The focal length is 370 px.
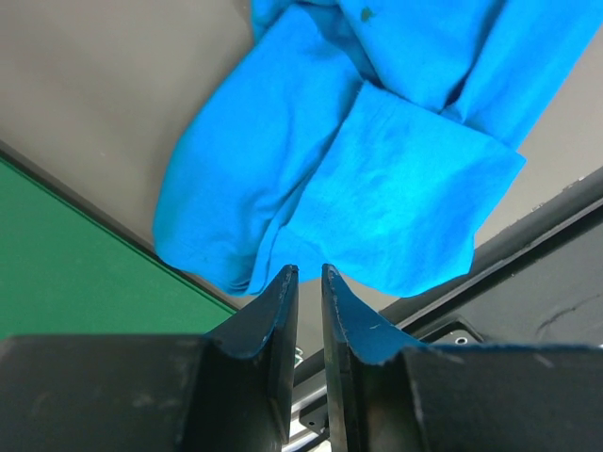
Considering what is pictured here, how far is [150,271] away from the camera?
27.9cm

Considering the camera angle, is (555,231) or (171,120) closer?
(171,120)

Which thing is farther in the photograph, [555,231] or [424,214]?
[555,231]

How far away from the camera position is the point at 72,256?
26.7 cm

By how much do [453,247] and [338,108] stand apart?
0.11m

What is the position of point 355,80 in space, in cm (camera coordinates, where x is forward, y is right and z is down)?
(20.3, 2.7, -8.1)

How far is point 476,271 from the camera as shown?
298 mm

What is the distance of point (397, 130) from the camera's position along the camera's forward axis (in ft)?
0.67

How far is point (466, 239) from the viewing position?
223mm

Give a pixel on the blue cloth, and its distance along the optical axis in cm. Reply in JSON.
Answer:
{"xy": [378, 151], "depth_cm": 21.2}

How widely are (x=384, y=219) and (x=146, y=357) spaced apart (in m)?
0.21

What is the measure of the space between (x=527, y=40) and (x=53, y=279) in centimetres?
34.9

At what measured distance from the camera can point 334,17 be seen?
18.8 cm

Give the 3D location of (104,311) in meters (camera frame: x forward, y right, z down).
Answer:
(0.289, -0.160, 0.067)

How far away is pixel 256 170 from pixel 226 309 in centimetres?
12.8

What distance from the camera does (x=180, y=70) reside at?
218mm

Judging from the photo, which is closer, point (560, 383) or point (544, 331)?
point (560, 383)

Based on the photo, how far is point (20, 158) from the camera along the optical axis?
250 millimetres
